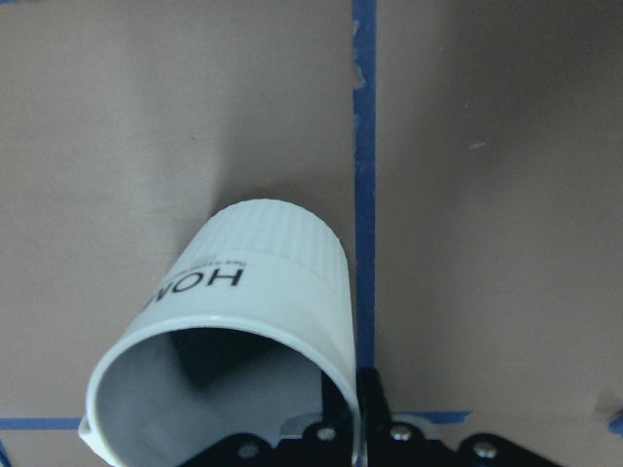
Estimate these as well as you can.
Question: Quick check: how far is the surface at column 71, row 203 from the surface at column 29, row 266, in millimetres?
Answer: Roughly 47 mm in a straight line.

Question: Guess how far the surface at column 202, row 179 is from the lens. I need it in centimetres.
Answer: The camera is 21.7 cm from the surface at column 202, row 179.

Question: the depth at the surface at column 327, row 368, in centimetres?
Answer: Around 13.7 cm.

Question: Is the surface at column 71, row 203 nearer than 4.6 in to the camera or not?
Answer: no

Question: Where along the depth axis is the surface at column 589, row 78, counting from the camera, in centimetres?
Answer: 19.4 cm, roughly.

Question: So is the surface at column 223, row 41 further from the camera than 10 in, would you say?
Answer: no

